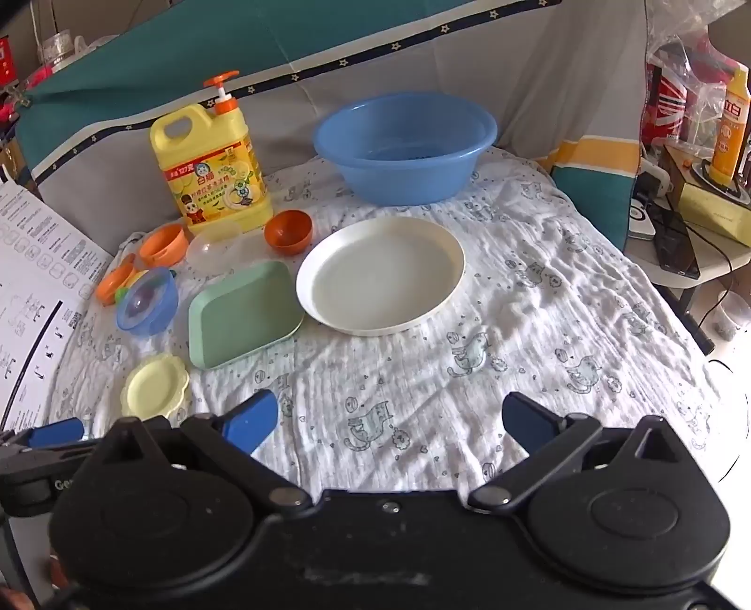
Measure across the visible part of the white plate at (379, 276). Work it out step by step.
Physical span ≈ 18.9 cm
Opposite edges: (297, 293), (464, 259)
Apparent span = √((464 - 297)² + (293 - 259)²) = 170 px
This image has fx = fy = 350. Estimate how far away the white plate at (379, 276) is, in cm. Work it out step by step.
Depth = focal length × physical span / apparent span = 350 × 18.9 / 170 = 38.9 cm
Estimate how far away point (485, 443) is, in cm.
24.8
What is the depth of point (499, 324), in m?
0.322
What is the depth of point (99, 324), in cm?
43.1
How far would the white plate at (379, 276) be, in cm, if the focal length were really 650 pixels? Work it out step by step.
Depth = focal length × physical span / apparent span = 650 × 18.9 / 170 = 72.3 cm
